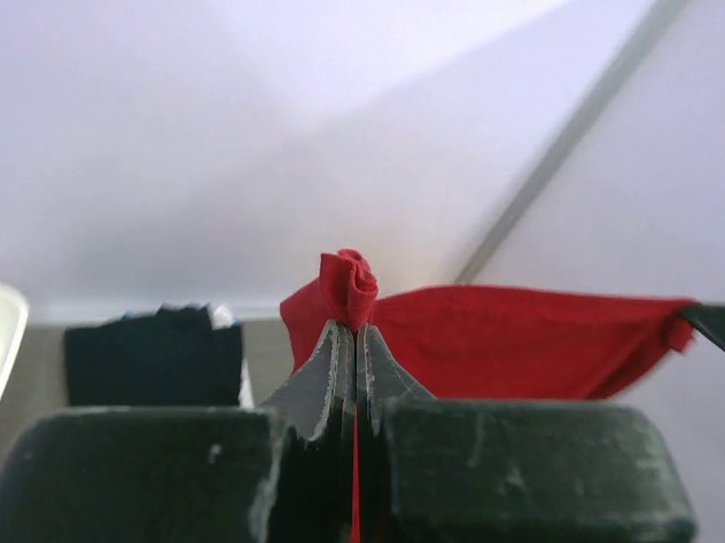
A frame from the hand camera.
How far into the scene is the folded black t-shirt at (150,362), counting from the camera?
The distance between the lens and the folded black t-shirt at (150,362) is 26.2 in.
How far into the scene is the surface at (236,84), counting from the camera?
The distance between the lens and the surface at (236,84) is 23.6 in.
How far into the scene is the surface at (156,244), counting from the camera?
The distance between the lens and the surface at (156,244) is 28.4 in.
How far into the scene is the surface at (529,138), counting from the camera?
The distance between the lens and the surface at (529,138) is 35.5 in.
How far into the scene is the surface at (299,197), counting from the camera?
The distance between the lens and the surface at (299,197) is 30.6 in.
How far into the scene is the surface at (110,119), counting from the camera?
The distance between the lens and the surface at (110,119) is 22.3 in.
